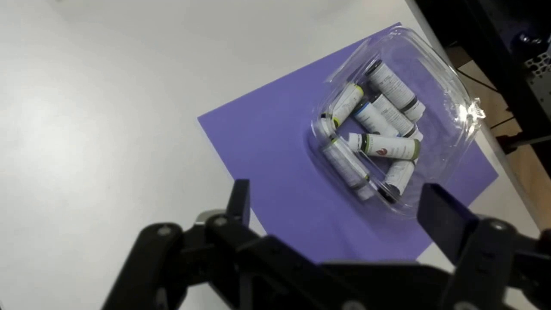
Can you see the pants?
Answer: No
Please tell me the depth of the purple mat seen at (266, 142) as seen from the camera. It may not be in the frame, in which case answer not visible.
Answer: Along the camera's viewing axis, the purple mat seen at (266, 142) is 333 mm out.
Tell me the distance from the camera to the table seen at (107, 151). It may not be in the frame, in which case answer not visible.
Answer: The range from the camera to the table seen at (107, 151) is 280 mm.
